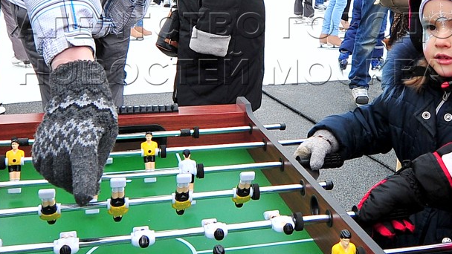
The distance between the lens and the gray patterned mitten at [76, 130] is 78.6 centimeters.
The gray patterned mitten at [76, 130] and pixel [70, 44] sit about 13.9 centimeters from each other.
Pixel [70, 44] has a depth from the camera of 87.3 centimeters.
